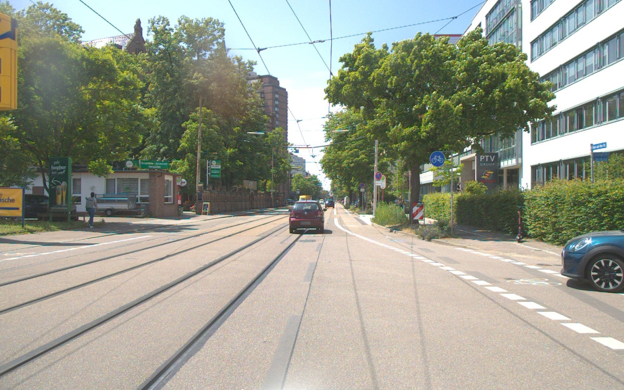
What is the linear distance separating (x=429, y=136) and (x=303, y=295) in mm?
13806

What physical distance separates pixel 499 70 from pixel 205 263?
14.3 meters

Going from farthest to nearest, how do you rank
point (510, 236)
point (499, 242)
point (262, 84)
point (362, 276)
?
point (262, 84)
point (510, 236)
point (499, 242)
point (362, 276)

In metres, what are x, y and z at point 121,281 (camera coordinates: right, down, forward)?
(-3.65, 1.58, 10.27)

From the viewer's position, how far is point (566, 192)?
54.4 feet

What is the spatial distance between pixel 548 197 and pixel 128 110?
24073mm

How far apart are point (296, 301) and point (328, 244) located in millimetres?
11130

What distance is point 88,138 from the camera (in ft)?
99.6

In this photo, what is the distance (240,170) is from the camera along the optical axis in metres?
76.8

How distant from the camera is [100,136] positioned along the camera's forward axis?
32734 millimetres

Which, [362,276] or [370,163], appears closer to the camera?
[362,276]

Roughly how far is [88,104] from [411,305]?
93.8ft

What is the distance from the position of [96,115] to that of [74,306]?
25155mm

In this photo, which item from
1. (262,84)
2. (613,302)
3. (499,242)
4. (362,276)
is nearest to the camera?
(613,302)

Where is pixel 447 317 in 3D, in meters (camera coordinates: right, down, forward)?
(1.79, 1.54, 7.02)

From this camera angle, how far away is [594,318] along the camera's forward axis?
6.95 m

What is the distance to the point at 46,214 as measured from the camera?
26.4 m

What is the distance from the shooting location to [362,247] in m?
17.7

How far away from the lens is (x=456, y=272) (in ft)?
37.1

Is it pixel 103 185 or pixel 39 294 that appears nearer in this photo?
pixel 39 294

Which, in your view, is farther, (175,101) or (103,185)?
(175,101)

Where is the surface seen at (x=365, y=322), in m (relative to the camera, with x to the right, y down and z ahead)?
(0.67, 1.53, 6.71)

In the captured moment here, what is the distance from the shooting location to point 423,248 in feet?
56.9
